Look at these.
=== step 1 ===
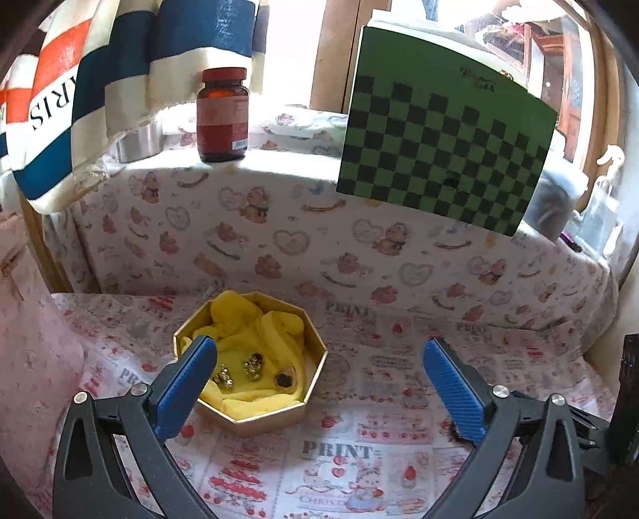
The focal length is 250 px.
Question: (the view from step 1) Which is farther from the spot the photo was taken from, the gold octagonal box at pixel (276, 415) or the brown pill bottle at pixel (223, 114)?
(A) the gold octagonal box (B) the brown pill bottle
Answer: B

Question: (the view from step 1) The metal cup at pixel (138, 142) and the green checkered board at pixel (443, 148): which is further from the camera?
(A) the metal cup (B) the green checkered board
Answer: A

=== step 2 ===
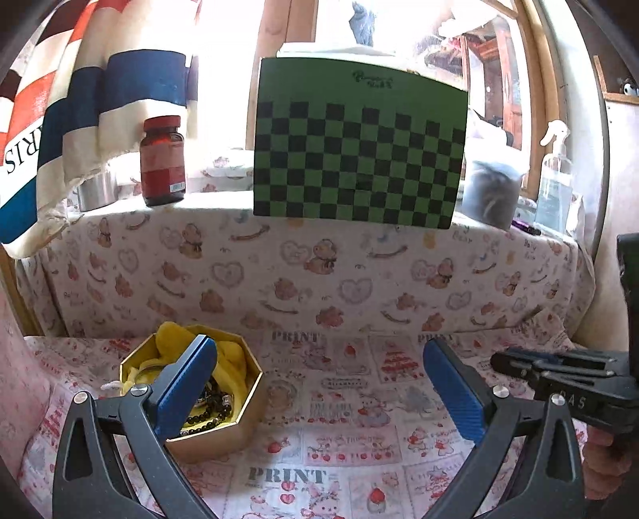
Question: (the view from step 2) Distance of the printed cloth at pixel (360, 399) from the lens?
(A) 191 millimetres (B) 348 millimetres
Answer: A

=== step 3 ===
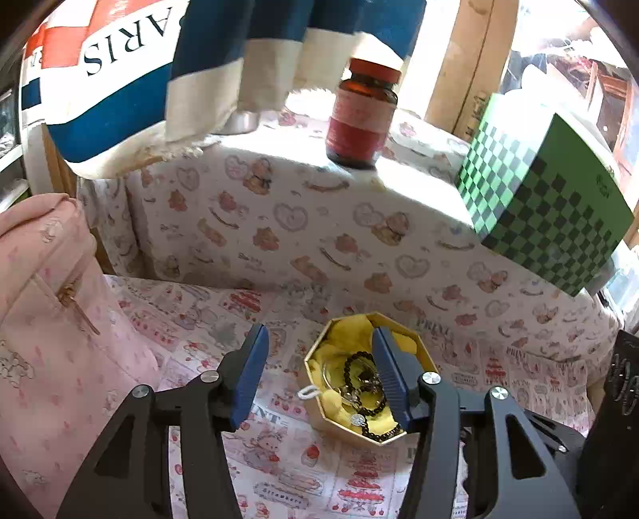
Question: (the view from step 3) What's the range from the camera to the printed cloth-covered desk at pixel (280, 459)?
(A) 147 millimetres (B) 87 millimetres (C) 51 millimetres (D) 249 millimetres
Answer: A

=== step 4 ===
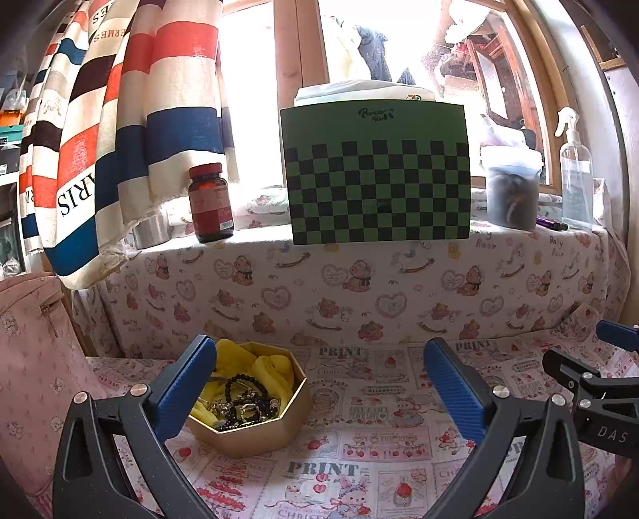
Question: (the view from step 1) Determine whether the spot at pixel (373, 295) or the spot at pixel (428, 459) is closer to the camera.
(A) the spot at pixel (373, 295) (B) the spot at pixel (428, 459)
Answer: B

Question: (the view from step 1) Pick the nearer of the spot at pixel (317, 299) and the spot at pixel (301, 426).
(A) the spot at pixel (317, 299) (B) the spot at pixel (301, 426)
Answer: B

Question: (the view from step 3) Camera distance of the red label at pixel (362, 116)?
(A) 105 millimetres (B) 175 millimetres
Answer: B

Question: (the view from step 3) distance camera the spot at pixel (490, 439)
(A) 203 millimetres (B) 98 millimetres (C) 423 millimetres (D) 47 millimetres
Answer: D

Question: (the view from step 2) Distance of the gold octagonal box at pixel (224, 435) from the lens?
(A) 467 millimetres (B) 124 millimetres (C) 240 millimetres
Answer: B

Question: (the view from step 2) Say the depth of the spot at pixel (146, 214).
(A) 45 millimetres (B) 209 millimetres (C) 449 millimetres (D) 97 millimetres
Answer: B

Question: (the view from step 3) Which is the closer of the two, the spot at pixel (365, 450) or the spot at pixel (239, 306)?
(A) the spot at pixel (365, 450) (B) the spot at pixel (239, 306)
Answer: A

